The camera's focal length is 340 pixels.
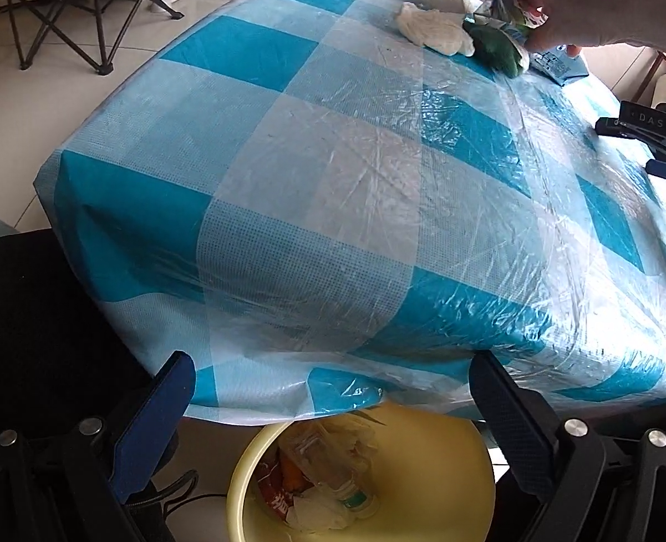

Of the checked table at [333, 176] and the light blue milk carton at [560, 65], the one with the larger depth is the light blue milk carton.
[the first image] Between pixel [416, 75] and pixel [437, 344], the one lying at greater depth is pixel [416, 75].
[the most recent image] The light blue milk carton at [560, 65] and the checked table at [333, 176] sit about 0.317 metres from each other.
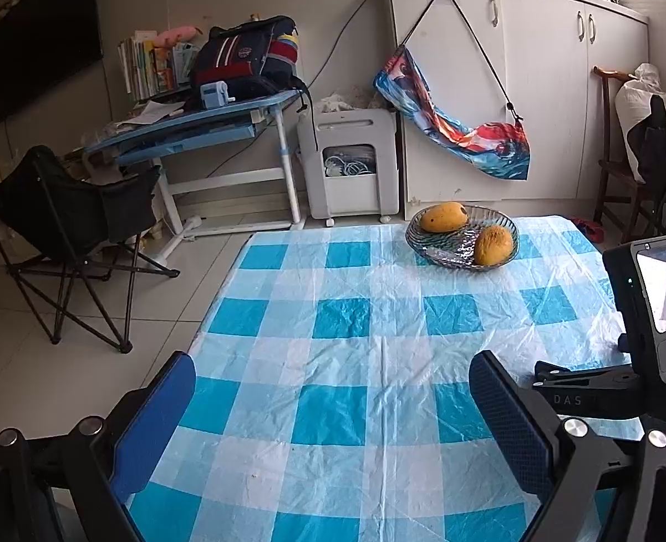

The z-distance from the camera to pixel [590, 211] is 1.220 metres.
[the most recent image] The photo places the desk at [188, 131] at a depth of 1.028 metres.
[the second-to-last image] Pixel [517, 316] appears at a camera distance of 0.093 metres.
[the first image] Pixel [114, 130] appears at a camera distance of 0.083 metres.
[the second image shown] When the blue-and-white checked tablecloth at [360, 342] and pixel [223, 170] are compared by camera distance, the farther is pixel [223, 170].
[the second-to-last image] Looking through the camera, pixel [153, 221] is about 0.080 metres away.
